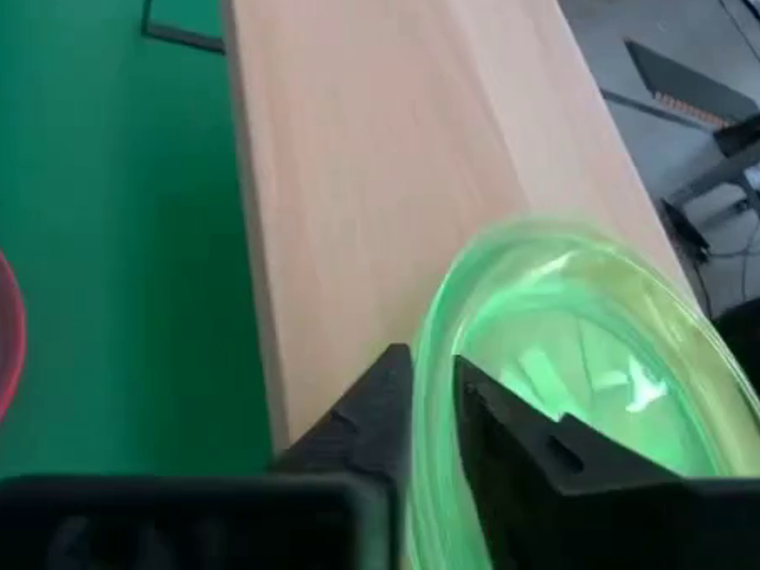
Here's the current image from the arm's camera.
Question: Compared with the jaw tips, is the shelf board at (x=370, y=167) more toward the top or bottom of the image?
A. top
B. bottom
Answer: A

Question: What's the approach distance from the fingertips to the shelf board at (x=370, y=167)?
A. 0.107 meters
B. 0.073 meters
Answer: B

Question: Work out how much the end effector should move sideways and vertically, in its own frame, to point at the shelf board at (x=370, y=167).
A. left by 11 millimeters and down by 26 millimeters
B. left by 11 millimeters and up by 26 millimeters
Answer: B

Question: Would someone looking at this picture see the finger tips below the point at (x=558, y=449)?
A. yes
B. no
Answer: B

